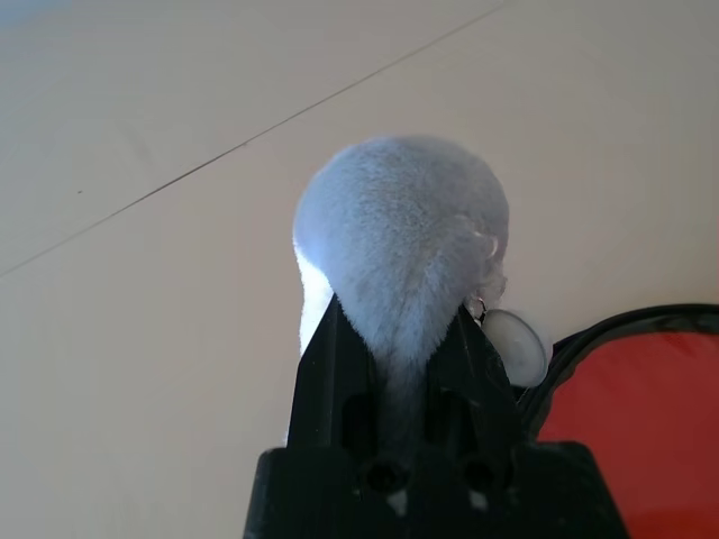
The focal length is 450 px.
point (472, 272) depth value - 10.3 centimetres.
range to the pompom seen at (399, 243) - 9.8 centimetres.
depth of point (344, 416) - 7.5 centimetres.
